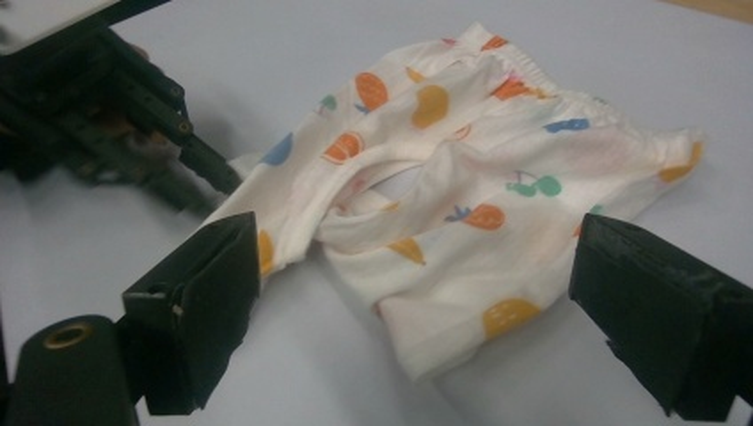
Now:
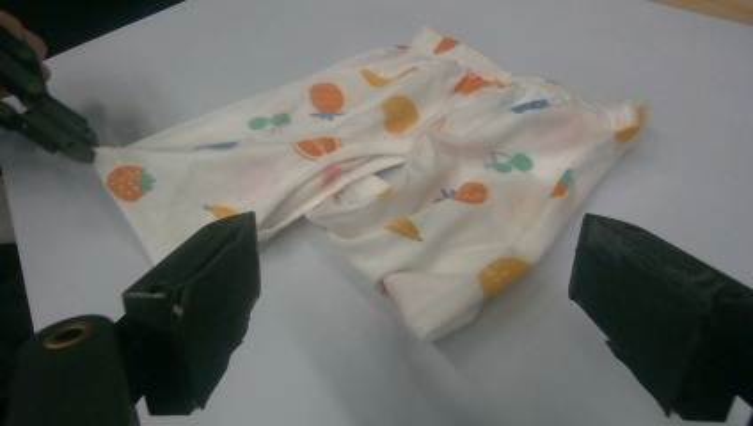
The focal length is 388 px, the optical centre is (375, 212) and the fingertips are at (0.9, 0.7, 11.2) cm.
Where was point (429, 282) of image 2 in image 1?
[427, 313]
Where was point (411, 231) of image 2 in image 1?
[414, 253]
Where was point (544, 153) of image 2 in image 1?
[575, 178]
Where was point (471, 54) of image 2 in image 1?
[519, 56]
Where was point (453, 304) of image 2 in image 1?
[452, 344]
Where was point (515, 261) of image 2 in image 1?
[526, 304]
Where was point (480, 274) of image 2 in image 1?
[484, 313]
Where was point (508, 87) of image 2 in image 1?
[549, 100]
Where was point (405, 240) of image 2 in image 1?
[407, 262]
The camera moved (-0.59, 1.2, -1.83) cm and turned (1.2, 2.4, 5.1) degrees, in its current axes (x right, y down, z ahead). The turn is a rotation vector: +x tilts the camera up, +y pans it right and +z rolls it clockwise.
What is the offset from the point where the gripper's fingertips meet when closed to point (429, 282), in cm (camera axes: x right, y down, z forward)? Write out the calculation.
In image 1: (427, 313)
Lens distortion: small
Corrected for the turn = (427, 313) rotated by (-1.2, -2.4, -5.1) degrees = (420, 317)
Disparity in y = 317 - 282 = 35 px
Pixels from centre = 317 - 212 = 105 px
Depth = (focal length · move down - pixels from centre · move ahead) / disparity = (388 · 1.2 - 105 · (-1.83)) / 35 = (465.6 - (-192.15)) / 35 = 657.75 / 35 = 18.8 cm
Right of the camera = (x - centre x) · depth / focal length = (429 - 375) · 18.8 / 388 = 2.6 cm
Down from the camera = (y - centre y) · depth / focal length = (282 - 212) · 18.8 / 388 = 3.4 cm
Offset = (right, down, depth) - fingertips = (2.6, 3.4, 18.8) - (0.9, 0.7, 11.2) = (1.7, 2.7, 7.6) cm
Is that point where the fingertips would close? no
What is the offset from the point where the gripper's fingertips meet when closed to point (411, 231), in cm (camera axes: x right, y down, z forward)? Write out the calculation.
In image 1: (414, 253)
Lens distortion: small
Corrected for the turn = (414, 253) rotated by (-1.2, -2.4, -5.1) degrees = (402, 258)
Disparity in y = 258 - 231 = 27 px
Pixels from centre = 258 - 212 = 46 px
Depth = (focal length · move down - pixels from centre · move ahead) / disparity = (388 · 1.2 - 46 · (-1.83)) / 27 = (465.6 - (-84.18)) / 27 = 549.78 / 27 = 20.4 cm
Right of the camera = (x - centre x) · depth / focal length = (411 - 375) · 20.4 / 388 = 1.9 cm
Down from the camera = (y - centre y) · depth / focal length = (231 - 212) · 20.4 / 388 = 1.0 cm
Offset = (right, down, depth) - fingertips = (1.9, 1.0, 20.4) - (0.9, 0.7, 11.2) = (1.0, 0.3, 9.2) cm
Is that point where the fingertips would close? no
